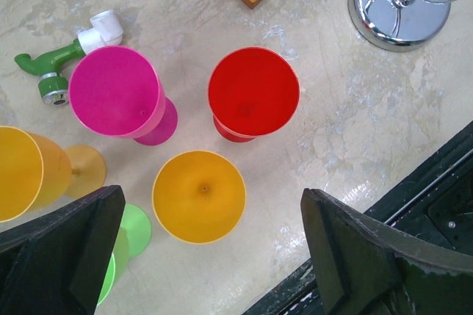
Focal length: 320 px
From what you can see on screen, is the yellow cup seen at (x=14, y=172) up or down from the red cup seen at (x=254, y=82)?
down
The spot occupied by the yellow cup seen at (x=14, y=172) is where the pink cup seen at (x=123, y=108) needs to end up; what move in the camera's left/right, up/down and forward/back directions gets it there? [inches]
left: 4, down: 3, back: 1
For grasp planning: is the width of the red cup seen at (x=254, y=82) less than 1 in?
No
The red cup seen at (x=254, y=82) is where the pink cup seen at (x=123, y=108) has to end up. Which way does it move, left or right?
right
